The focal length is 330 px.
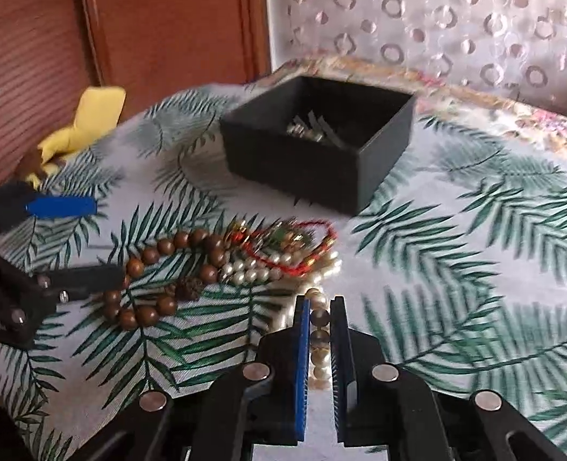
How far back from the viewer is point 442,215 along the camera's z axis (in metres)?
0.231

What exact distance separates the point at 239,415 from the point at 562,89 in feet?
7.400

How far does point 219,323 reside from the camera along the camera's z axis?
187 mm

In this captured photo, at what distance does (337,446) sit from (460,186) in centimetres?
22.8

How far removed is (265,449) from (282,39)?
8.187ft

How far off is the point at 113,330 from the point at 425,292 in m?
0.199

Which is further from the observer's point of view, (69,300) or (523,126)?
(523,126)

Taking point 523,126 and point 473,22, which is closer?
point 523,126

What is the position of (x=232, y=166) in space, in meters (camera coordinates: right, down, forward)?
(-0.046, -0.056, 0.288)

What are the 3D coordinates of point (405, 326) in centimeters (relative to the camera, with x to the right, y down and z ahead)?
(6.7, 5.4, 17.1)

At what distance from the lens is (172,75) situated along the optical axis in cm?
102.7

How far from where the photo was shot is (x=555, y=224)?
207mm

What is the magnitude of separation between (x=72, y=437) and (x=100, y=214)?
0.204 meters

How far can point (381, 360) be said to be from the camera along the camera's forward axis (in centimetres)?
8.4

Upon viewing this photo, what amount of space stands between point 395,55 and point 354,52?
0.926 ft

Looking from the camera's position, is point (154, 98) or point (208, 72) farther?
point (208, 72)

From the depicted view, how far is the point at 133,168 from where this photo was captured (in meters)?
0.334

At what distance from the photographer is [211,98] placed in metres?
0.462

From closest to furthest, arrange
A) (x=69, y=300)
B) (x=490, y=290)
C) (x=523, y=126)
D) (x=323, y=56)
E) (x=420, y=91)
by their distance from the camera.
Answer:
(x=69, y=300), (x=490, y=290), (x=523, y=126), (x=420, y=91), (x=323, y=56)

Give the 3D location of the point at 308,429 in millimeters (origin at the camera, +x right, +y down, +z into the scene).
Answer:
(10, 95, 137)

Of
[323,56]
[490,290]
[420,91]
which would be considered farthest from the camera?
[323,56]

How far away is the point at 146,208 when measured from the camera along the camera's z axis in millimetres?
278

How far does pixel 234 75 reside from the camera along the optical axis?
1299mm
